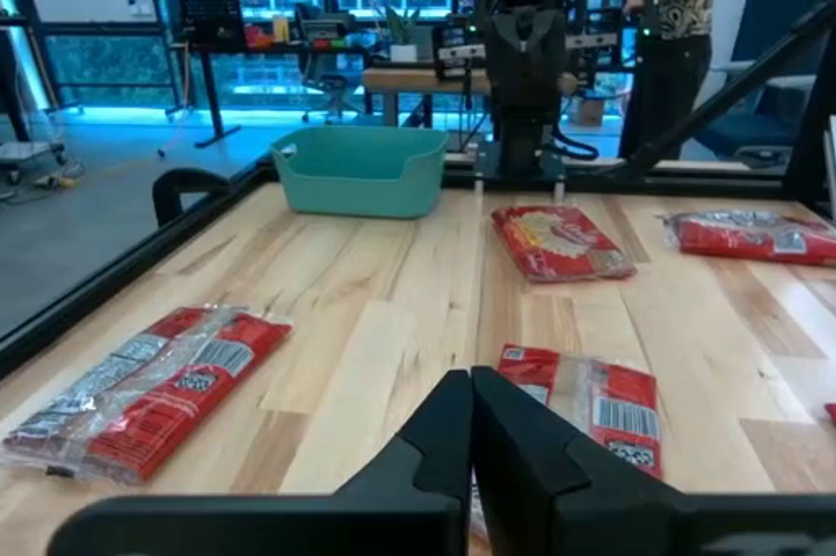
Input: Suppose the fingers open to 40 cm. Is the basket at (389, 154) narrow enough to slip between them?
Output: Yes.
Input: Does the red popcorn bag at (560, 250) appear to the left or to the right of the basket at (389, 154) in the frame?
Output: right
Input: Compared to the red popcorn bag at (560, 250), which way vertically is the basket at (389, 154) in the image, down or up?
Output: up
